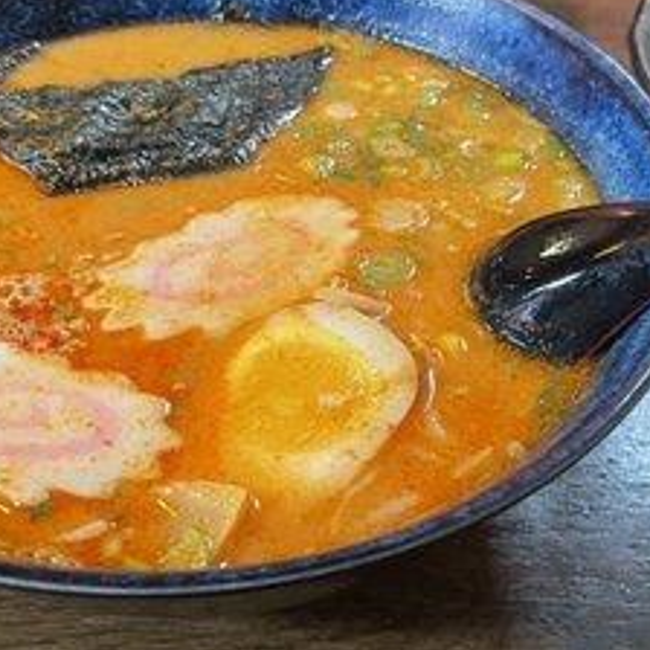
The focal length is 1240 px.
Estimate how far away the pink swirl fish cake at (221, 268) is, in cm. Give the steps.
Endpoints: (99, 323), (358, 215)
True span ≈ 5.9 cm
Span in pixels = √((358 − 99)² + (323 − 215)²) = 281 px
Depth = focal length × true span / span in pixels = 1240 × 5.9 / 281 = 26.0 cm
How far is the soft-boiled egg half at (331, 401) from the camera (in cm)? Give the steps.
Endpoints: (220, 392), (419, 390)
True span ≈ 3.7 cm
Span in pixels = √((419 − 220)² + (392 − 390)²) = 199 px
Depth = focal length × true span / span in pixels = 1240 × 3.7 / 199 = 23.1 cm
